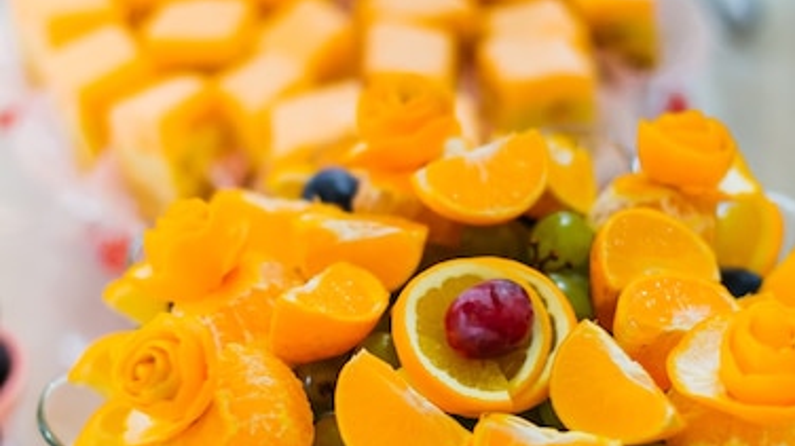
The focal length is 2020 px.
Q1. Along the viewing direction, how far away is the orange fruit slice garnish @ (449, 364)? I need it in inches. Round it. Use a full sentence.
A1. The orange fruit slice garnish @ (449, 364) appears at a camera distance of 27 inches.

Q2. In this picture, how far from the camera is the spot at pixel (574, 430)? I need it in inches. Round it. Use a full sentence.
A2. From the lens, the spot at pixel (574, 430) is about 26 inches away.

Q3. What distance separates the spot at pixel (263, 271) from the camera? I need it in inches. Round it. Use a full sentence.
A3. From the look of it, the spot at pixel (263, 271) is 29 inches from the camera.

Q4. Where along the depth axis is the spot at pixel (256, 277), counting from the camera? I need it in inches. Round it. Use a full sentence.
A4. Looking through the camera, the spot at pixel (256, 277) is about 29 inches away.

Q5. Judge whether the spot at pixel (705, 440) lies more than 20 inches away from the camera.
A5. Yep.

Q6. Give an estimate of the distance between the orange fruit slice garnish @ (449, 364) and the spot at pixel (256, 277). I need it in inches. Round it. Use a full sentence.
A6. The segment joining the orange fruit slice garnish @ (449, 364) and the spot at pixel (256, 277) has a length of 3 inches.

